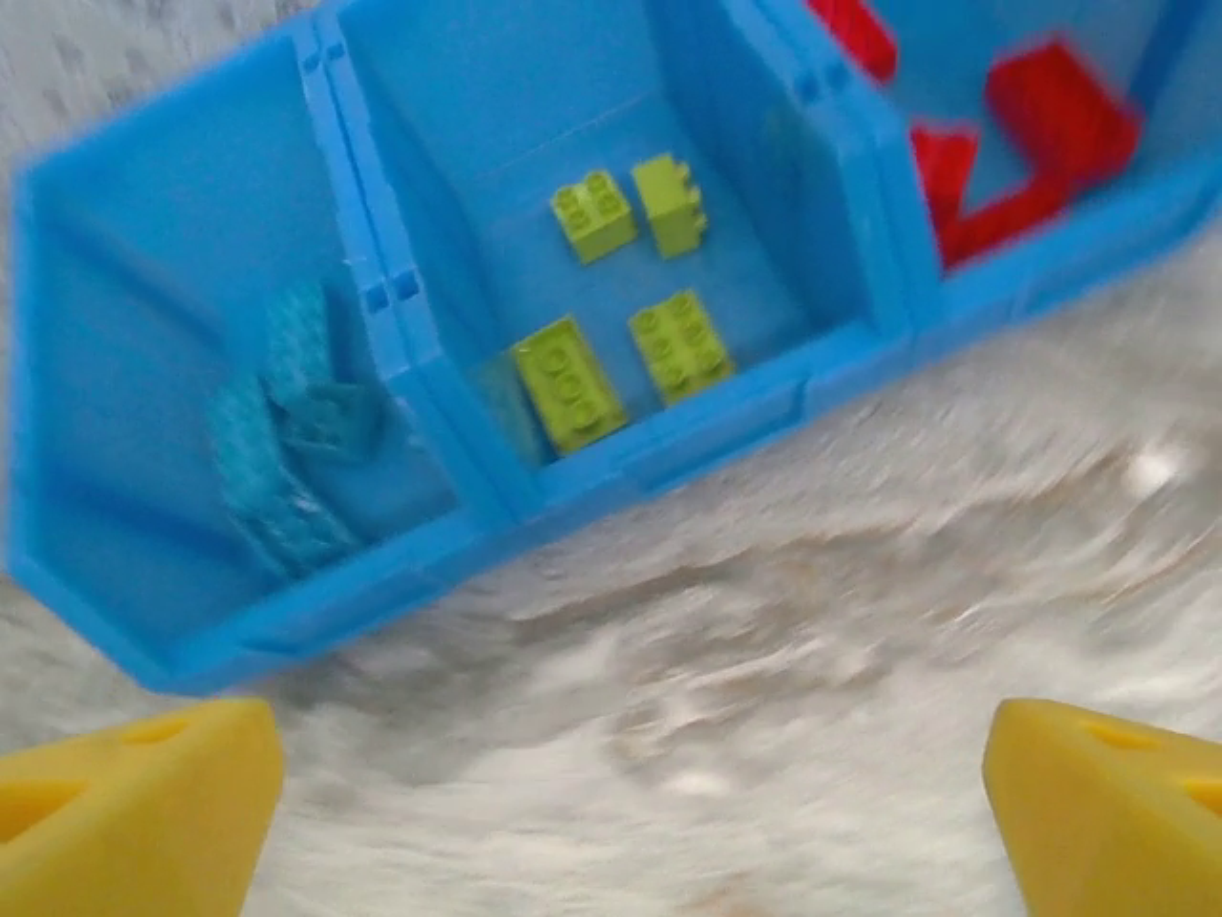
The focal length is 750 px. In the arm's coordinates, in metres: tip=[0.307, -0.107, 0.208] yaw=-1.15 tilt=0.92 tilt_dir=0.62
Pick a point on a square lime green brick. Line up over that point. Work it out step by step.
Square lime green brick: pixel (680, 348)
Where the gripper would land: (771, 793)
Offset right in the image ≈ -0.022 m
Offset up in the image ≈ 0.175 m
Image right, in the arm's axes = (cos(yaw), sin(yaw)) = (cos(-1.15), sin(-1.15)) = (0.408, -0.913)
Image up, in the arm's axes = (-sin(yaw), cos(yaw)) = (0.913, 0.408)
Move = offset right × image right + offset up × image up = -0.022 × (0.408, -0.913) + 0.175 × (0.913, 0.408) = (0.151, 0.091) m
New position = tip + move = (0.307, -0.107) + (0.151, 0.091) = (0.458, -0.016) m
Distance to move = √(0.151² + 0.091²) = 0.176 m
Already lined up (within 0.02 m)? 0.176 ≥ 0.02, so no
